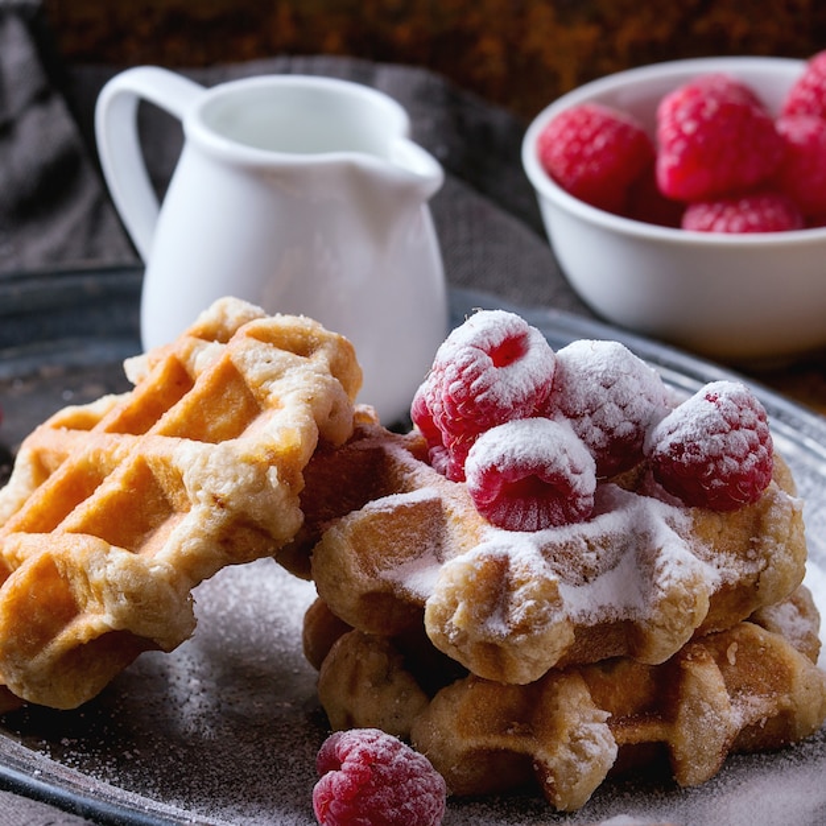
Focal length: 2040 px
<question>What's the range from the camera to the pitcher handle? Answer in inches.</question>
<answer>~20.0in</answer>
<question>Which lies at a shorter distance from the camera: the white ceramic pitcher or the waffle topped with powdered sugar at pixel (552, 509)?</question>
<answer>The waffle topped with powdered sugar</answer>
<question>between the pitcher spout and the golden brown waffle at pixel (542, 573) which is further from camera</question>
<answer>The pitcher spout</answer>
